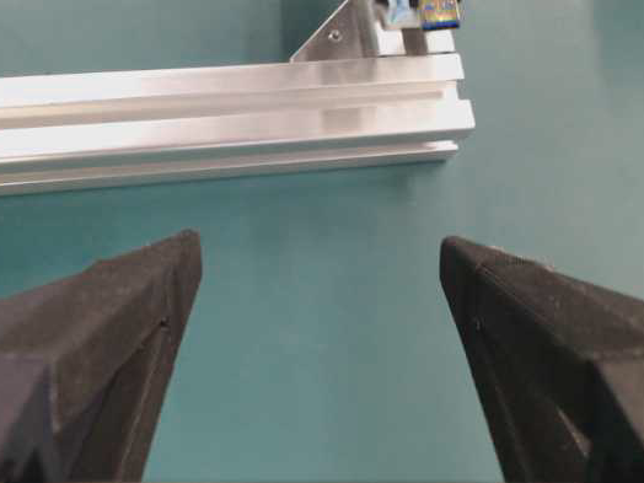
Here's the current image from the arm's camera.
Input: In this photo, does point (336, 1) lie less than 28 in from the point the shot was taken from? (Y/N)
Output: Y.
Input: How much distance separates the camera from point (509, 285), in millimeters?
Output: 124 mm.
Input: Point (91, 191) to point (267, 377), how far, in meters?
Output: 0.089 m.
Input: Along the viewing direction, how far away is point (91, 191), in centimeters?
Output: 27.2 cm.
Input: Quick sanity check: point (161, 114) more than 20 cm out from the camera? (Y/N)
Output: Y.
